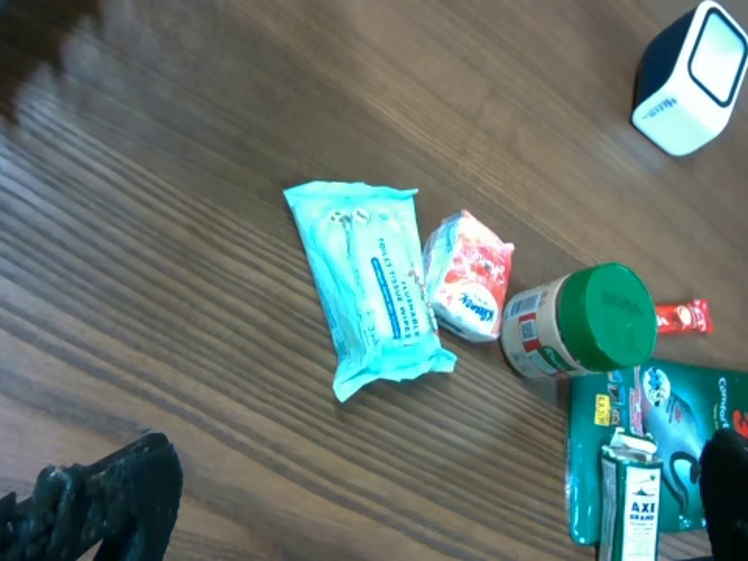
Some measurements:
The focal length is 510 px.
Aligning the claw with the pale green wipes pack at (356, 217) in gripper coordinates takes 49 millimetres to the left and 23 millimetres down.
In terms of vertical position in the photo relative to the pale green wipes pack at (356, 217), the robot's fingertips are further down.
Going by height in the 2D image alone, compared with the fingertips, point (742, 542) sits lower.
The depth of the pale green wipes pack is 292 millimetres.
